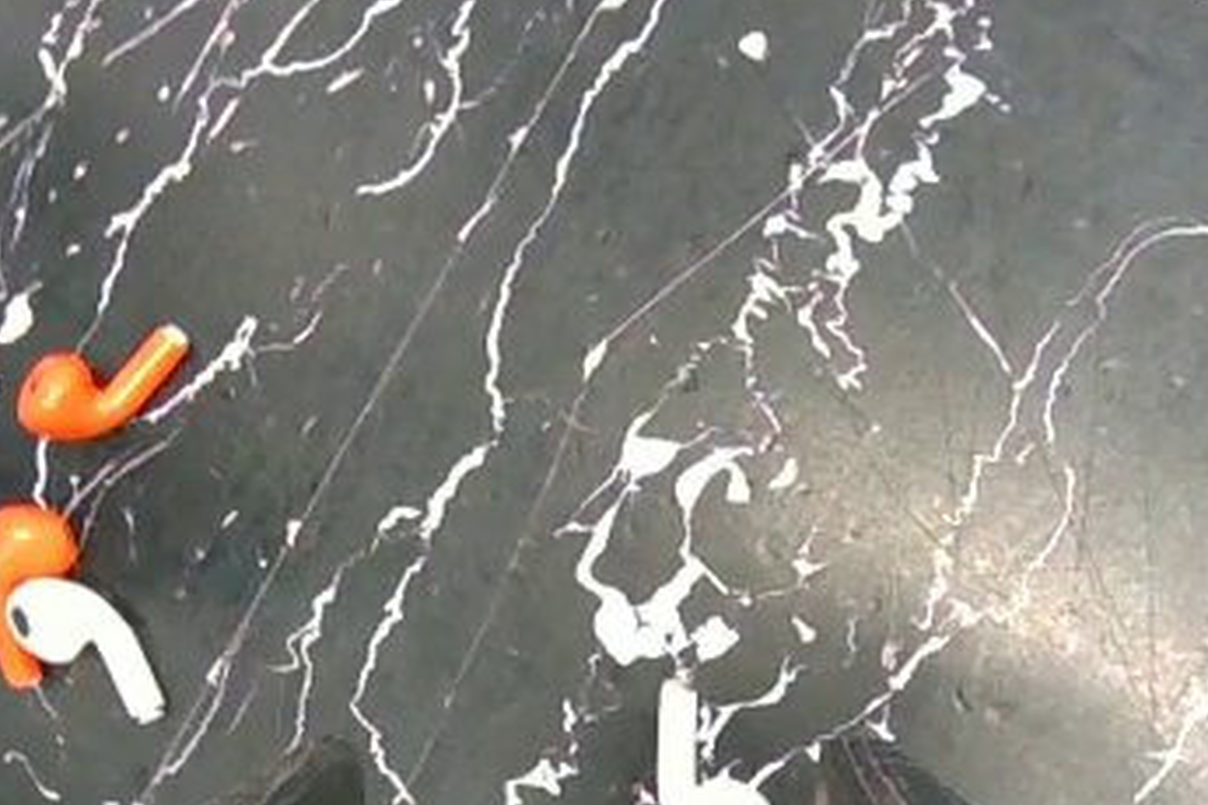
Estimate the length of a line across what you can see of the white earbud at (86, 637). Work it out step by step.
Actual size ≈ 2.9 cm
Opposite edges: (14, 591), (159, 683)
Apparent size = √((159 - 14)² + (683 - 591)²) = 172 px
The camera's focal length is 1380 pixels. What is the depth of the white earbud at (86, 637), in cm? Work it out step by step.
Distance = focal length × actual size / apparent size = 1380 × 2.9 / 172 = 23.3 cm
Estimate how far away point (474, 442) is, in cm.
24.5
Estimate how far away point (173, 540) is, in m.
0.254
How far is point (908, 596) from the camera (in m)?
0.233
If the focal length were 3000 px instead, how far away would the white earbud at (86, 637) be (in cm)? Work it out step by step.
Distance = focal length × actual size / apparent size = 3000 × 2.9 / 172 = 50.6 cm
